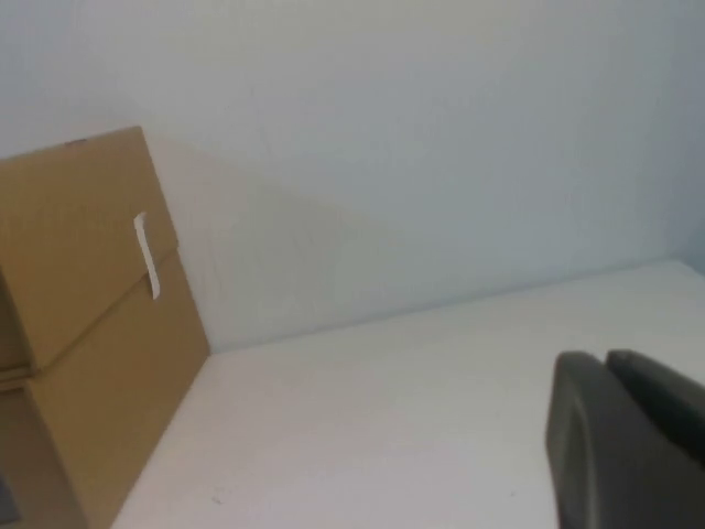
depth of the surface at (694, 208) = 73 cm
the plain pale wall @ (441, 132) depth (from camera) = 71 cm
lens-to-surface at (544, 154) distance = 72 cm
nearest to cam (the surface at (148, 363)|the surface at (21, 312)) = The surface at (21, 312)
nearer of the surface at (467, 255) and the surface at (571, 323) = The surface at (571, 323)
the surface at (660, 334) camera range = 60 cm
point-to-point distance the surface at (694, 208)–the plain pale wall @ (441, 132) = 29 cm
